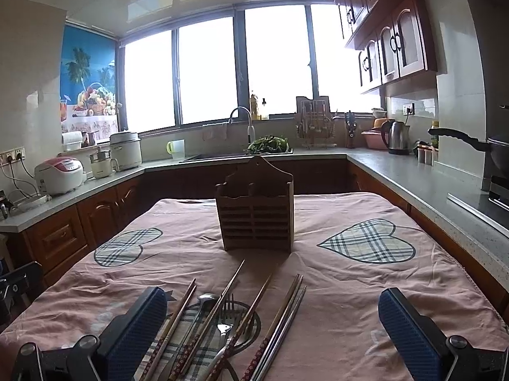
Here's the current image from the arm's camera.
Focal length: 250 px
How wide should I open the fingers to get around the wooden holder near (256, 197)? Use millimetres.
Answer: ~150 mm
